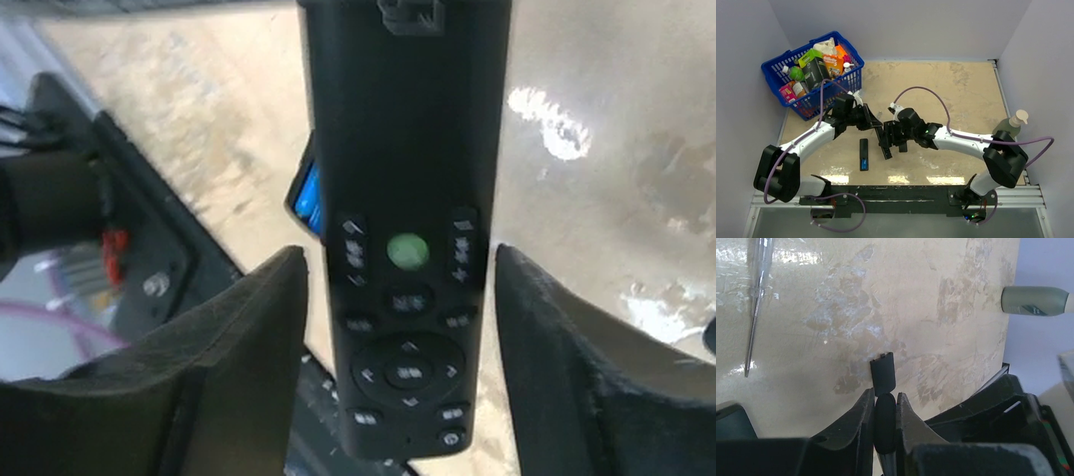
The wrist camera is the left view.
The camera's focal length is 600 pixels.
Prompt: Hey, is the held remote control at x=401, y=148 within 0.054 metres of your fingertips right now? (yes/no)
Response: yes

